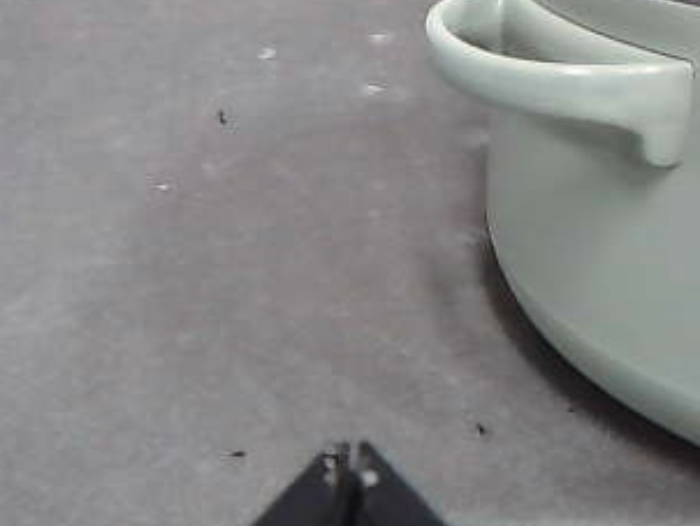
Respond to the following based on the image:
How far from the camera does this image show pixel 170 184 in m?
0.464

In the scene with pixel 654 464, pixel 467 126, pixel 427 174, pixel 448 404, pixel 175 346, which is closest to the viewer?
pixel 654 464

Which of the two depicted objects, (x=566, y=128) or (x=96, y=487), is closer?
(x=566, y=128)

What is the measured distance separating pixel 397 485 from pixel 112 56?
20.60 inches

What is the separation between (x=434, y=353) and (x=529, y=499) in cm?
7.1

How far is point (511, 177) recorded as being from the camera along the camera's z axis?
30.5cm

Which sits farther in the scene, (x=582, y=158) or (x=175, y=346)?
(x=175, y=346)

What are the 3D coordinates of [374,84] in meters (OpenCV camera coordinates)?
(0.012, -0.091, 0.534)

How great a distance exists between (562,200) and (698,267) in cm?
4.3

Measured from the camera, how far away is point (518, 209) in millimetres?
304

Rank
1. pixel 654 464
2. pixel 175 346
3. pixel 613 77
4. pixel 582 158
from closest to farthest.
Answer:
pixel 613 77, pixel 582 158, pixel 654 464, pixel 175 346

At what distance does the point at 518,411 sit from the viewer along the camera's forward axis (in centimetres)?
31.8

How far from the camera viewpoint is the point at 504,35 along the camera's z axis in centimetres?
28.1

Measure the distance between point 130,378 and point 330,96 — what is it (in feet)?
0.736

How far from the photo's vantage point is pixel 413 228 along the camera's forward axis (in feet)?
1.353

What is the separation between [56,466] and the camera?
0.315 metres

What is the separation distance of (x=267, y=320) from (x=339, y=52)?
24.8 cm

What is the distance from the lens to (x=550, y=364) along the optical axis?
33.5 centimetres

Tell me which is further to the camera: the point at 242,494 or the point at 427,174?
the point at 427,174

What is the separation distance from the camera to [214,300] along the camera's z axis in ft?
1.260

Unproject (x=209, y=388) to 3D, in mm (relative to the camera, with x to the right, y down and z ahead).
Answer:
(-46, 41, 341)

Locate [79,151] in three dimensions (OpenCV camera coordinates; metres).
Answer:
(-0.128, -0.053, 0.499)

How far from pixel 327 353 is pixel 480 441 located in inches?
2.60
